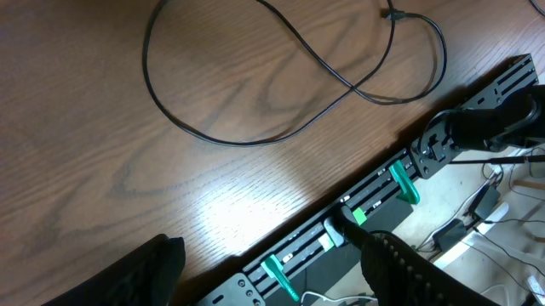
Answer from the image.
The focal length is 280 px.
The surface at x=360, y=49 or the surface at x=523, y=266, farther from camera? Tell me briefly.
That would be the surface at x=523, y=266.
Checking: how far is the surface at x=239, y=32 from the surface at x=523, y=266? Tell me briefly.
Estimated: 2214 mm.
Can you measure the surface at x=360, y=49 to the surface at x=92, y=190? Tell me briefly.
I get 402 mm.
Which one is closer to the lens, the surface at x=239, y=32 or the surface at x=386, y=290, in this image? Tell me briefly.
Should be the surface at x=386, y=290.
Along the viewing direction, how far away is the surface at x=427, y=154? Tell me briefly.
Its depth is about 427 mm.
